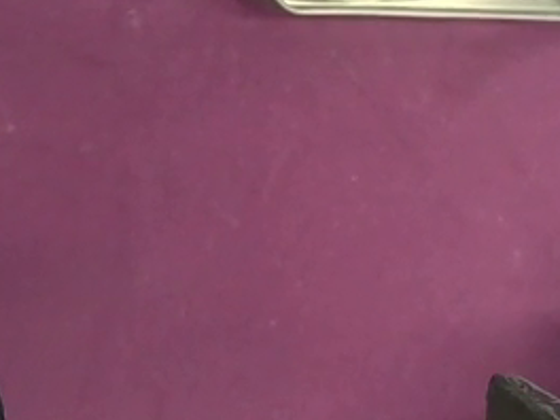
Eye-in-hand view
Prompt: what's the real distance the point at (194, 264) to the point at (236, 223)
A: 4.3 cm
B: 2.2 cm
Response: B

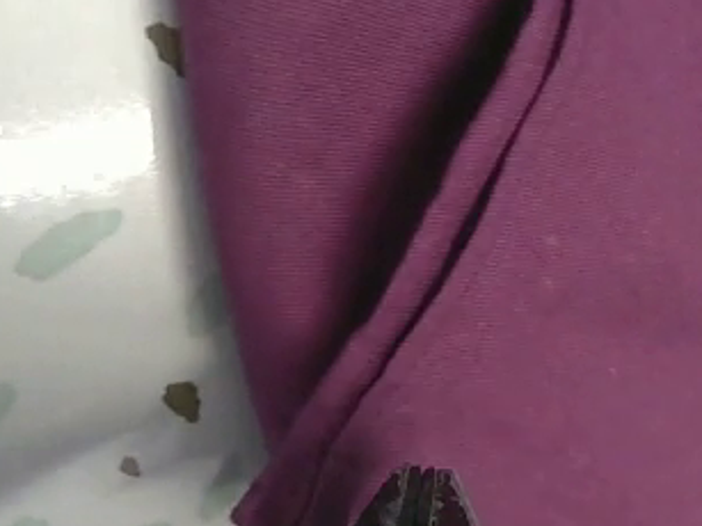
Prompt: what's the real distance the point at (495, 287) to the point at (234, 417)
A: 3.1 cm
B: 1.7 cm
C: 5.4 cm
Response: C

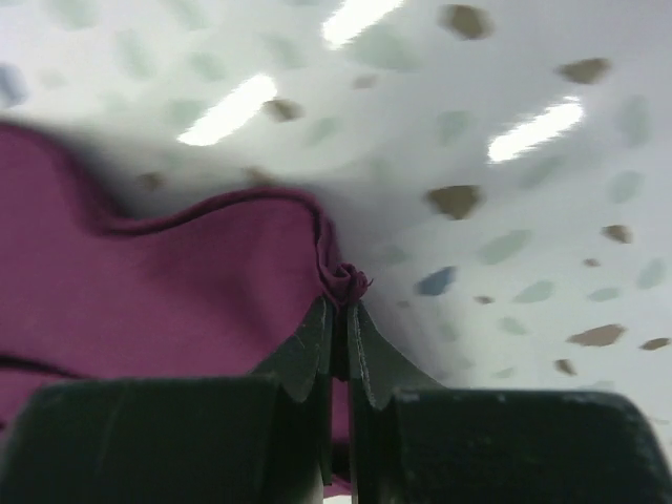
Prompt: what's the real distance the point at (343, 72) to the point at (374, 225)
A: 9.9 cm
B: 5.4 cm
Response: B

